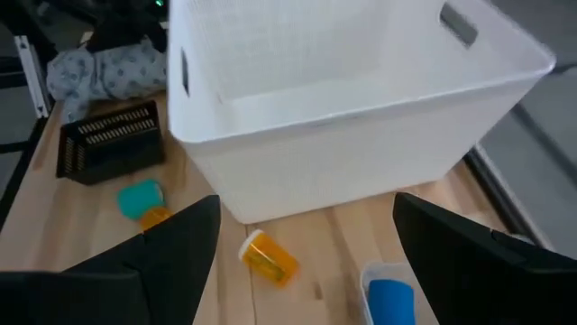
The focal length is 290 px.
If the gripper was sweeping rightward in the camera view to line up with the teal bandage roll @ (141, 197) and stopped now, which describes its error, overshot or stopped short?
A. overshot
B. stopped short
A. overshot
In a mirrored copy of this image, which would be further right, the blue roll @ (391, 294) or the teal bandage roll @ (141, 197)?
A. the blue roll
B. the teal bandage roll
B. the teal bandage roll
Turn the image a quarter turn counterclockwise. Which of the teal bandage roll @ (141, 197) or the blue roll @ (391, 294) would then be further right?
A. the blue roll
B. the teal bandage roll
A. the blue roll
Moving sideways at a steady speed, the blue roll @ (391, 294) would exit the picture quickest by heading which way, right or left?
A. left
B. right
B. right
